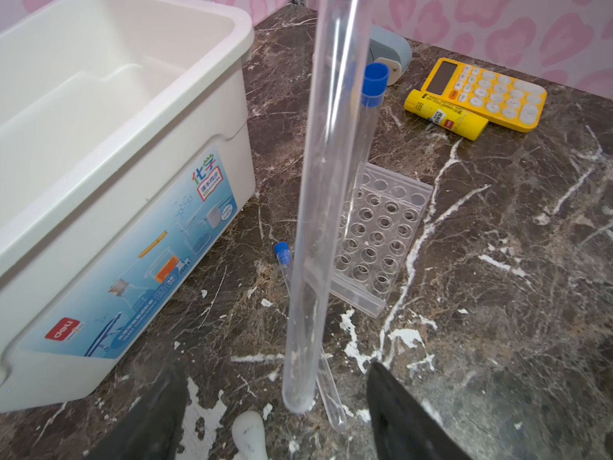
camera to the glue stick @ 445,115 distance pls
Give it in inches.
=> 13.7 in
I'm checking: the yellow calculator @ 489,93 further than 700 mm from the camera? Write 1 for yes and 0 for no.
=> 0
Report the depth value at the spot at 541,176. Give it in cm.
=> 32.5 cm
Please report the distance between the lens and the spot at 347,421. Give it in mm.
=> 215 mm
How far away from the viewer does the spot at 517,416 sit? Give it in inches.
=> 8.6 in
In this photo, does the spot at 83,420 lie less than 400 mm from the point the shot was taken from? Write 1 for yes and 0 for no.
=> 1
